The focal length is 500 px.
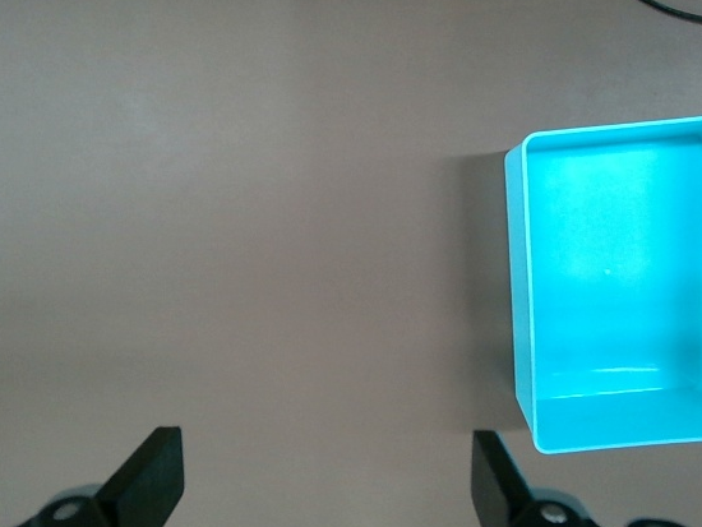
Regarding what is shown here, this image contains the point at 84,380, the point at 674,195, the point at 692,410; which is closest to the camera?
the point at 692,410

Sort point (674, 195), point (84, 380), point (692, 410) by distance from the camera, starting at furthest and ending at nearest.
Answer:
point (84, 380), point (674, 195), point (692, 410)

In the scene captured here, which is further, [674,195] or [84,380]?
[84,380]

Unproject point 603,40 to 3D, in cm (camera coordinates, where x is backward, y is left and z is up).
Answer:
(-51.5, -27.0, 23.9)

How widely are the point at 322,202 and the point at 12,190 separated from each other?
35.6 cm

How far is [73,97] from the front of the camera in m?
0.551

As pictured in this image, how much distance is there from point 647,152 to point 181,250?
1.741 ft

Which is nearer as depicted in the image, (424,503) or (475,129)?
(475,129)

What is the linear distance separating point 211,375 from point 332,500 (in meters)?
0.213

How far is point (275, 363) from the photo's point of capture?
0.582m

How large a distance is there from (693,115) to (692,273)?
0.175m

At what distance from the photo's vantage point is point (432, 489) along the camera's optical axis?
0.594m

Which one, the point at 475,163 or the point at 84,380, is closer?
the point at 475,163

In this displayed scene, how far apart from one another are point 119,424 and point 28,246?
235 millimetres

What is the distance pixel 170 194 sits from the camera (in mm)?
561

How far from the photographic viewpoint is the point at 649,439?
45.9 centimetres

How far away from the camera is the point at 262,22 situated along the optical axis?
52.9 centimetres

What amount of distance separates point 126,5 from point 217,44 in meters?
0.106

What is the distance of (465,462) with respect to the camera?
58.3cm

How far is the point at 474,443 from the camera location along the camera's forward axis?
0.464ft

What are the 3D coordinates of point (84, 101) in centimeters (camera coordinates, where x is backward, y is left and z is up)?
(-55.1, 29.5, 18.0)

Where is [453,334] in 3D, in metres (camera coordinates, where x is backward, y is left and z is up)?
(-0.567, -0.119, -0.083)

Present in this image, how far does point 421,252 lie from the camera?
1.824 ft
